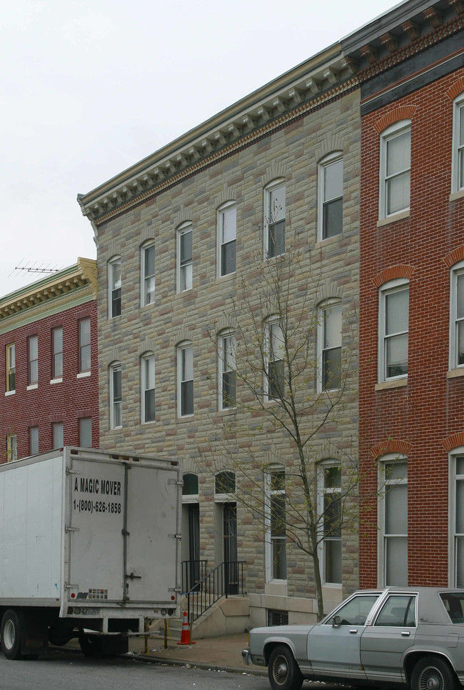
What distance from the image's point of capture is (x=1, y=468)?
1956 centimetres

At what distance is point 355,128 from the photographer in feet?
69.0

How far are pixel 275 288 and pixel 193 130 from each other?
5.90m

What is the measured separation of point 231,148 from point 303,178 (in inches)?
126

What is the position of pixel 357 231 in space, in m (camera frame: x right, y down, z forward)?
(2.67, -2.41, 20.78)

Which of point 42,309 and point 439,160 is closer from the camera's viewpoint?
point 439,160

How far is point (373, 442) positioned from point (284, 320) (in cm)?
377

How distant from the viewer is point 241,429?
22.2 metres

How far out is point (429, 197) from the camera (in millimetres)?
19000

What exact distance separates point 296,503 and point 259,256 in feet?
19.6

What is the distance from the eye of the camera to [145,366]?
93.1 ft

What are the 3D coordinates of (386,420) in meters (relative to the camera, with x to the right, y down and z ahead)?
(3.09, 1.51, 19.53)

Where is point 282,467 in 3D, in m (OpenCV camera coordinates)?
(1.16, 2.83, 22.52)

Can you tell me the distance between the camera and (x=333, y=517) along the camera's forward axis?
19562 millimetres

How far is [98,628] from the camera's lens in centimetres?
1723

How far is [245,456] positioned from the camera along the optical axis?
928 inches

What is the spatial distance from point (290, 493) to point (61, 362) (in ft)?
45.9

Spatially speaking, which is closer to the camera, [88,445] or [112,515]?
[112,515]

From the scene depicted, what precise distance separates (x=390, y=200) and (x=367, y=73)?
2836 mm

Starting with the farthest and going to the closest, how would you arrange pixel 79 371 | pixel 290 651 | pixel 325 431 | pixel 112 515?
pixel 79 371, pixel 325 431, pixel 112 515, pixel 290 651

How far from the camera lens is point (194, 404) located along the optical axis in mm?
25766

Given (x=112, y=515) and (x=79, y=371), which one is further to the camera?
(x=79, y=371)

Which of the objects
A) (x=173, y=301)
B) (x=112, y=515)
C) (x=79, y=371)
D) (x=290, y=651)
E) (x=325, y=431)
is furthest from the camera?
(x=79, y=371)
